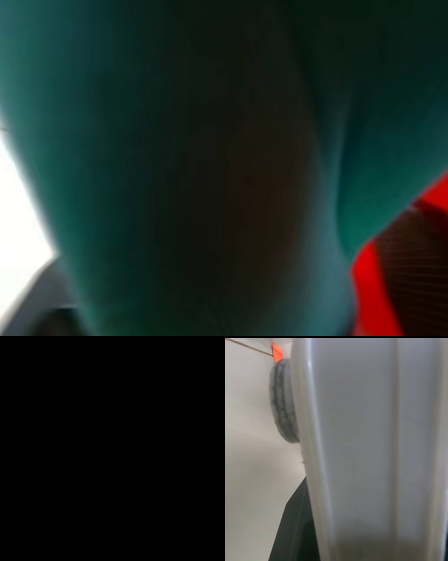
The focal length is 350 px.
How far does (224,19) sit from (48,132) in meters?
0.032

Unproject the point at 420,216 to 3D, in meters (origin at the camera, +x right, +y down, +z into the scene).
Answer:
(0.041, 0.010, 0.070)

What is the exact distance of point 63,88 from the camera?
5.1 centimetres

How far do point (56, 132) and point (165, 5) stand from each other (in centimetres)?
2.5

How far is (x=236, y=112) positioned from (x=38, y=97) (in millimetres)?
29

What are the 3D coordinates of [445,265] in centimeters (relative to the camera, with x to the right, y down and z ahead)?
(4.2, 1.8, 6.3)

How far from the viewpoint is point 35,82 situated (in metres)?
0.049

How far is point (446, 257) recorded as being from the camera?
0.063 m

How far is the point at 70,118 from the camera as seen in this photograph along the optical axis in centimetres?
5.3

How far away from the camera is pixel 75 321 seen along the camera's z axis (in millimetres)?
62

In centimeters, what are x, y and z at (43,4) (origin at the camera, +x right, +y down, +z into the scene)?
(-2.1, -2.0, 4.2)

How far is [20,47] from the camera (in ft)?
0.151

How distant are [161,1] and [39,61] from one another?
1.9cm

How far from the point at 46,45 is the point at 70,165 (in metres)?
0.019

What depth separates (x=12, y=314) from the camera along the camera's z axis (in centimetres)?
6.3

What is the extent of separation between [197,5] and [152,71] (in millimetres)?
12

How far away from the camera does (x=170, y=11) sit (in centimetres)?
5.2

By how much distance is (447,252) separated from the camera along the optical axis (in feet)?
0.207
